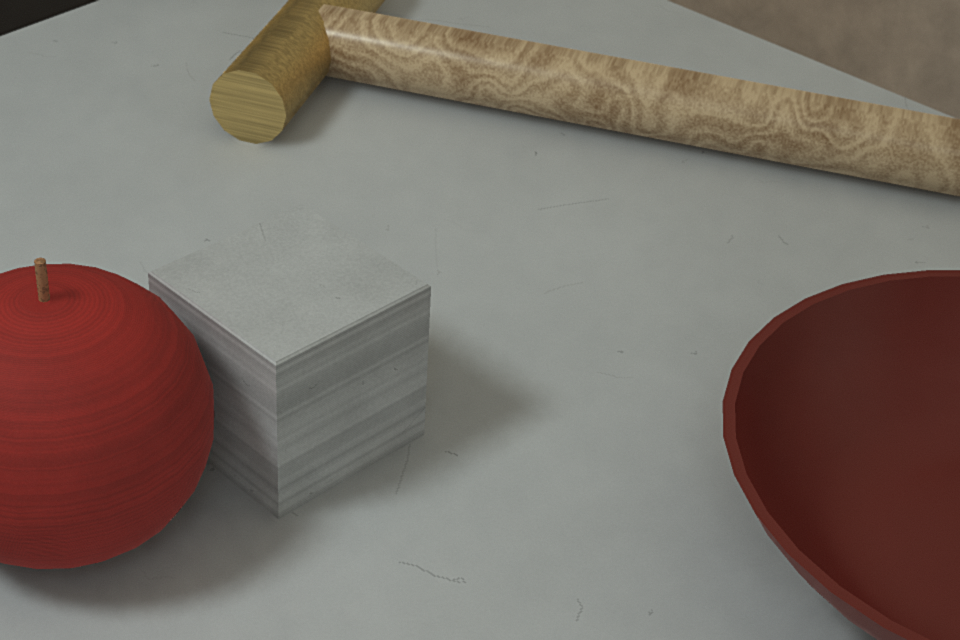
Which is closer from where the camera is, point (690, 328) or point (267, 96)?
point (690, 328)

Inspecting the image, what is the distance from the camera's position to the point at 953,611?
399 mm

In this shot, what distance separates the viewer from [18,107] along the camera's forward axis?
57.4 cm

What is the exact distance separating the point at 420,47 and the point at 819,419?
213 millimetres

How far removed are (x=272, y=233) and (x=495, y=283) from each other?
94 mm

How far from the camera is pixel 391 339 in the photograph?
416 mm

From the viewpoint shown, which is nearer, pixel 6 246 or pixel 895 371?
pixel 895 371

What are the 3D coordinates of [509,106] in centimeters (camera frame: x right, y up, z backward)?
(1.0, 7.3, -58.0)

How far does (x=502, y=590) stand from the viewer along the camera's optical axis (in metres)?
0.40

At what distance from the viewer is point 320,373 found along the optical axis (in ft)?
1.32

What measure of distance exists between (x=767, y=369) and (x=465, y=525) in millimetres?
86

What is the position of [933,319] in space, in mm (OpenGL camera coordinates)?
(123, 0, -458)

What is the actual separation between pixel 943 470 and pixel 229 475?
7.24 inches

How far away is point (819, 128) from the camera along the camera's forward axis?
55.2 cm

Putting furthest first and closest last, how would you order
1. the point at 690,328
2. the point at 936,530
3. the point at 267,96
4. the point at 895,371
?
the point at 267,96 → the point at 690,328 → the point at 895,371 → the point at 936,530

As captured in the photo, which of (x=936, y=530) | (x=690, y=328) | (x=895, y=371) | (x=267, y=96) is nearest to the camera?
(x=936, y=530)

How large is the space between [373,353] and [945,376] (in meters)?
0.16

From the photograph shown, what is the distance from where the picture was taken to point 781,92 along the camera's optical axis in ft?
1.83

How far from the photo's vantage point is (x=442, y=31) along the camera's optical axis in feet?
1.91

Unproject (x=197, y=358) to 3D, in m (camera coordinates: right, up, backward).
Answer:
(-0.065, -0.009, -0.390)

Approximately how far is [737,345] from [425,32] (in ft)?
0.55

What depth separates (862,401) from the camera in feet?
1.47

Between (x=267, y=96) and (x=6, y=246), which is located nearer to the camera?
(x=6, y=246)
